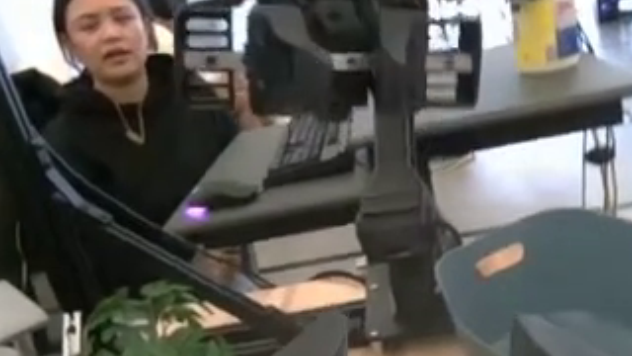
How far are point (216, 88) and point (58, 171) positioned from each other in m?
0.358

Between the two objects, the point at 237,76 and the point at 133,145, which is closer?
the point at 237,76

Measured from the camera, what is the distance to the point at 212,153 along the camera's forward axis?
1.448 m

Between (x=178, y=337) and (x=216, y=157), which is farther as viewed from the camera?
(x=216, y=157)

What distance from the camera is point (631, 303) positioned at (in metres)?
0.585

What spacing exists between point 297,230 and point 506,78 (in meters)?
0.446

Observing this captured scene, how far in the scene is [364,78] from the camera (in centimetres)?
39.5

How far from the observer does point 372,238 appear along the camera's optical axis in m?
0.649

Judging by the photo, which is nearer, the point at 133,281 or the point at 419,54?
the point at 419,54

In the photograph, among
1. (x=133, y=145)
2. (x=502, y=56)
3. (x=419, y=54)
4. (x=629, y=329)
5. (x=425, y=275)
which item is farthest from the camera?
(x=133, y=145)

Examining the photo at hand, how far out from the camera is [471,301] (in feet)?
2.016

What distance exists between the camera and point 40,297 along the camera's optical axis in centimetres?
139.6

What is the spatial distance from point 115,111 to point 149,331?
89.6 cm

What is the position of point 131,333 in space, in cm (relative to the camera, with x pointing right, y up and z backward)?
(-17.8, -15.1, -62.7)

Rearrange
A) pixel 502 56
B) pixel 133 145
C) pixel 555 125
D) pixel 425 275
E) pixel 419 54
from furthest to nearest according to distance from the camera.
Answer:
1. pixel 133 145
2. pixel 502 56
3. pixel 555 125
4. pixel 425 275
5. pixel 419 54

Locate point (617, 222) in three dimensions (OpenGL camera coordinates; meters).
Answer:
(0.286, -0.042, -0.582)

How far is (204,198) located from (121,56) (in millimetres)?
430

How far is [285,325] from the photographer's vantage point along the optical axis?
0.698m

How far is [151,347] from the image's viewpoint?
2.024 ft

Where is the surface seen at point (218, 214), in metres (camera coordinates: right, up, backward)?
(-0.153, -0.060, -1.033)

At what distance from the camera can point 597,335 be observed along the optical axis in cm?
60.4

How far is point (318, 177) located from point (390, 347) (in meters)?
0.441

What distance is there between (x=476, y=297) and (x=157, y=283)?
0.328m
